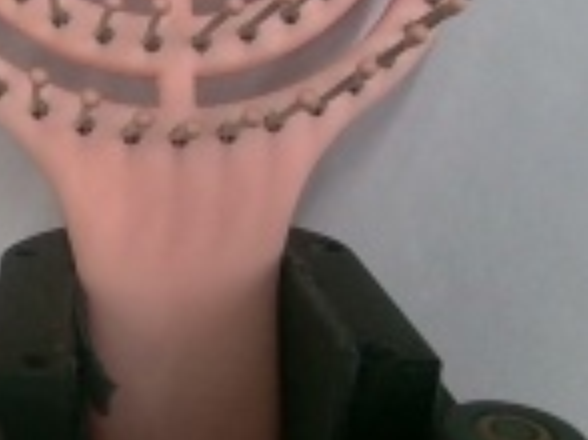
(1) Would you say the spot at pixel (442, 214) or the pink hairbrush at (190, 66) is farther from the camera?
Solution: That would be the spot at pixel (442, 214).
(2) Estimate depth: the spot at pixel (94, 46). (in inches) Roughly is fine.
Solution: The spot at pixel (94, 46) sits about 3 in away.
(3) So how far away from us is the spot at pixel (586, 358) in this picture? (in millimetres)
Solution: Estimated at 125 mm.
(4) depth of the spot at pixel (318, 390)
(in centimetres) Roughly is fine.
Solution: Approximately 8 cm.
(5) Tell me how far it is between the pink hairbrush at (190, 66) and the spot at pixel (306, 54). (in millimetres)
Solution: Somewhere around 12 mm.
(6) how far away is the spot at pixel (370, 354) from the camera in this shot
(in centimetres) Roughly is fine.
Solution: Approximately 8 cm.
